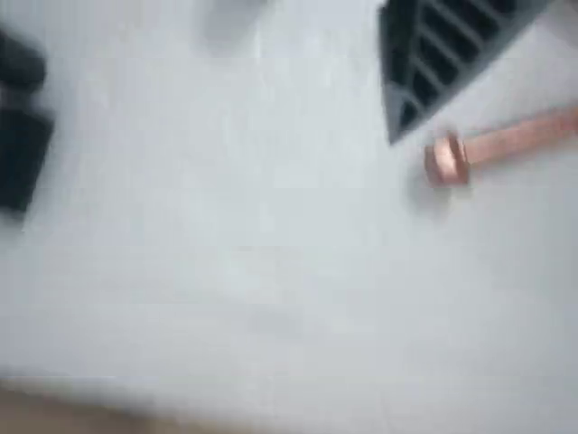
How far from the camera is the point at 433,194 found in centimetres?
25.4

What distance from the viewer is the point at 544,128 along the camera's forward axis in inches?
9.09

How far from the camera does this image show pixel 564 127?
0.229 metres

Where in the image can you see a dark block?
(19, 136)

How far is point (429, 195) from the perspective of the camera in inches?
10.01
